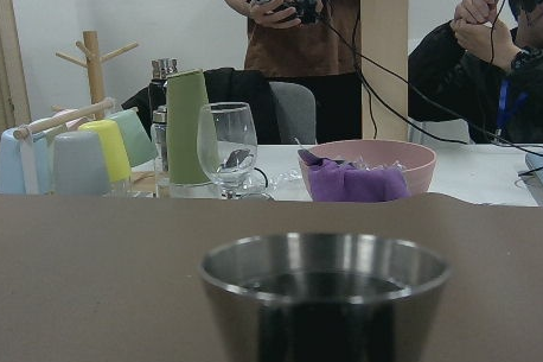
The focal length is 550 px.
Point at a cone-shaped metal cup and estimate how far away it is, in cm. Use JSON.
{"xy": [323, 315], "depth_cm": 19.2}
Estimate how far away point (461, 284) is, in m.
0.406
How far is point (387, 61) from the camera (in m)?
1.124
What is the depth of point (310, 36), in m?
1.565
